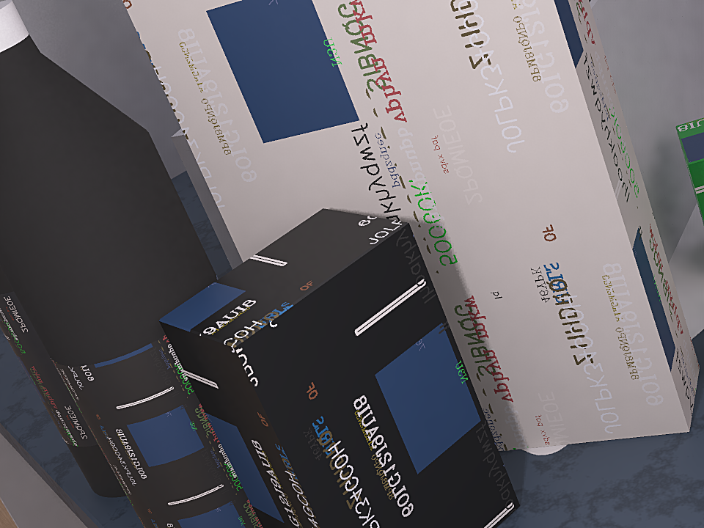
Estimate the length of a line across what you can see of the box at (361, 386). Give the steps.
True size ≈ 11.9 cm
Edges: (220, 442), (457, 349)
Apparent size = sqrt((457 - 220)^2 + (442 - 349)^2) = 255 px
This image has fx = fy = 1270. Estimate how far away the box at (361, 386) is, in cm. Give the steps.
Depth = focal length * true size / apparent size = 1270 * 11.9 / 255 = 59.3 cm
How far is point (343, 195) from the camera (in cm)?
62.1
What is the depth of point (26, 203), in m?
0.543
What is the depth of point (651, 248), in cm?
62.1
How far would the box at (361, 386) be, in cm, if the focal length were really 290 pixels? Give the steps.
Depth = focal length * true size / apparent size = 290 * 11.9 / 255 = 13.5 cm
